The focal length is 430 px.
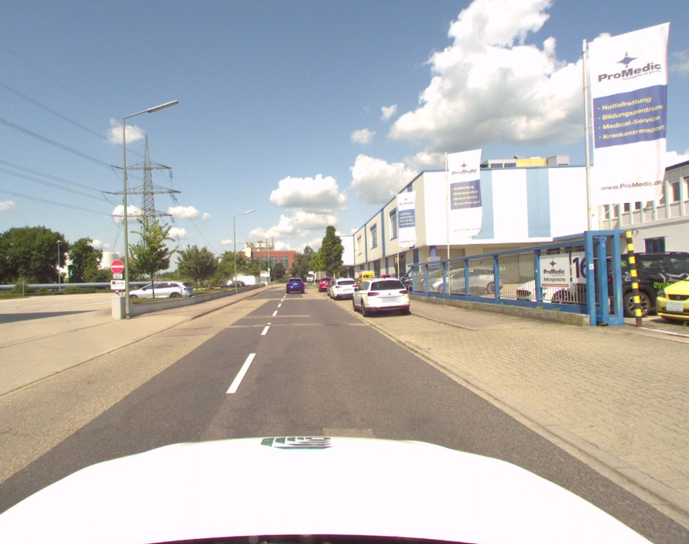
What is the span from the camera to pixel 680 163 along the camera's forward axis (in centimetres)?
3078

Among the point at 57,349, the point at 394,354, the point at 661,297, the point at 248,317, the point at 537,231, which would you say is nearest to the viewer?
the point at 394,354

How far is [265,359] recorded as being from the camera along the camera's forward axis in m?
7.84

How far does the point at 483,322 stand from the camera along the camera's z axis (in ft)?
41.1

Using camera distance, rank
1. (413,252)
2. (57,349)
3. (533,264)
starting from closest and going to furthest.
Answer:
(57,349), (533,264), (413,252)

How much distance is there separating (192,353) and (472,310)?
1067 centimetres

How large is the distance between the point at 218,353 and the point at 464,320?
308 inches

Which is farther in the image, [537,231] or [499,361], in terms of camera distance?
[537,231]

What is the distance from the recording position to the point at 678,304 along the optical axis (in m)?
10.5

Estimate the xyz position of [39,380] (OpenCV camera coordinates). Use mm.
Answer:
(-5102, 1789, 6477)

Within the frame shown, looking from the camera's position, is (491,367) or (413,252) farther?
(413,252)

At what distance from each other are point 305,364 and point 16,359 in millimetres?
6542

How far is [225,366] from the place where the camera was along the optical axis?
23.3 ft

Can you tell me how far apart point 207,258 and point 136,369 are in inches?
1234

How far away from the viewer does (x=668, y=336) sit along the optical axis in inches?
347

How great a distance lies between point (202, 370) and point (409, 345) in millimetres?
5019

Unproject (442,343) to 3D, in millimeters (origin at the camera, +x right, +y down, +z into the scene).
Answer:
(2101, 1589, 9948)

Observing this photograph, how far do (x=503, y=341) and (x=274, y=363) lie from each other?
4.83 m

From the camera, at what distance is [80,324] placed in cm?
1481

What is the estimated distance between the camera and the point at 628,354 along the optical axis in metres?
7.37

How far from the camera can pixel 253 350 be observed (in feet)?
29.0

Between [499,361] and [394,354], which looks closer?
[499,361]

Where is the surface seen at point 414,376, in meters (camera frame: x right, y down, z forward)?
(1.02, 1.60, 6.76)
